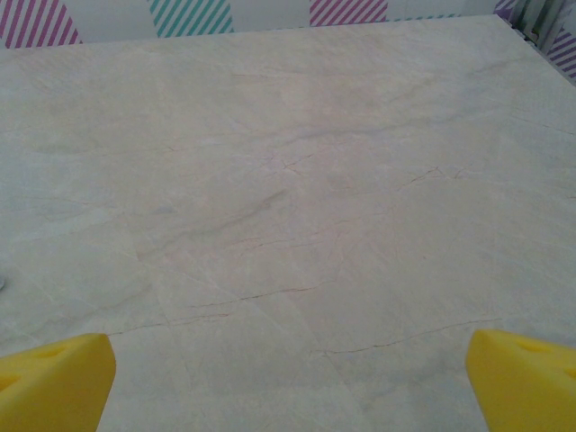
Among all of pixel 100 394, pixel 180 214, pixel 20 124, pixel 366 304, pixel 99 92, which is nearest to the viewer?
pixel 100 394

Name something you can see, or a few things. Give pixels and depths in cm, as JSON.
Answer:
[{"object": "plaid wall", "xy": [189, 16], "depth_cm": 39.0}]

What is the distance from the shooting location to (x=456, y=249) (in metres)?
0.190

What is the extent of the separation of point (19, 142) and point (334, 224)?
0.252m

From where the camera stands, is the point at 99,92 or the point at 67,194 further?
the point at 99,92

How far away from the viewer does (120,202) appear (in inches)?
8.85

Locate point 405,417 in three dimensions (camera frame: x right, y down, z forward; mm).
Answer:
(49, 80, 141)

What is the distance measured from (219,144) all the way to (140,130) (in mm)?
68

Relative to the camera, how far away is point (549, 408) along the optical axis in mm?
66

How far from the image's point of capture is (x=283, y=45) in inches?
13.99

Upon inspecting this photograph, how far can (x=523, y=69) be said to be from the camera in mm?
304

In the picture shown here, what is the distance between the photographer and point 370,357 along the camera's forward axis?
0.156 meters

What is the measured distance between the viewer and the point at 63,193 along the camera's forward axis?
23.3 cm

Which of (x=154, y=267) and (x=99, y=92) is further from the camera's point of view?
(x=99, y=92)

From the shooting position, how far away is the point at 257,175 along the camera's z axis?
0.770ft

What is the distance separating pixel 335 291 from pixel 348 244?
0.099 feet

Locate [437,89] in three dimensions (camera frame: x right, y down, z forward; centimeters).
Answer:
(12.7, -10.6, 29.1)

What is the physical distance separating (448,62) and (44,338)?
0.364m
